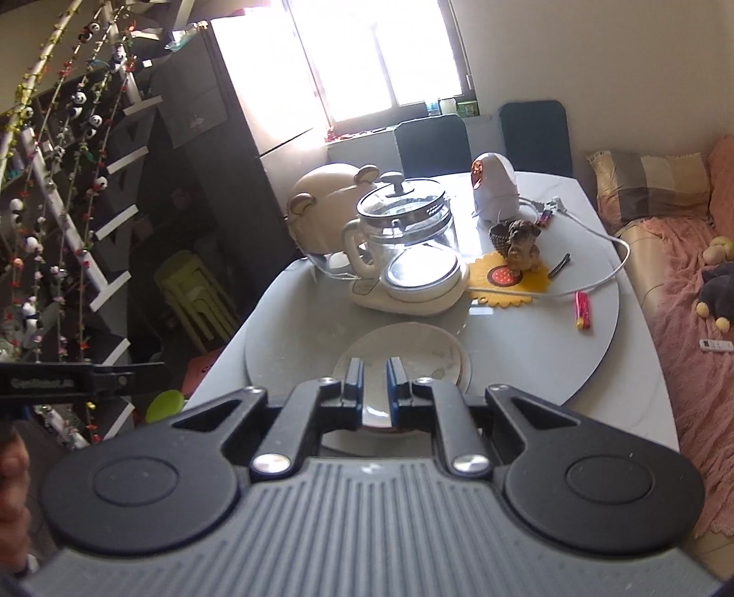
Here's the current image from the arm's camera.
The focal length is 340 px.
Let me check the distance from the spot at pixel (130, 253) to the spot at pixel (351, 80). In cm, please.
173.5
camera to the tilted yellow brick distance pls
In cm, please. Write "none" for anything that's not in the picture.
none
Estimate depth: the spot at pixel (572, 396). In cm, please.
38.8
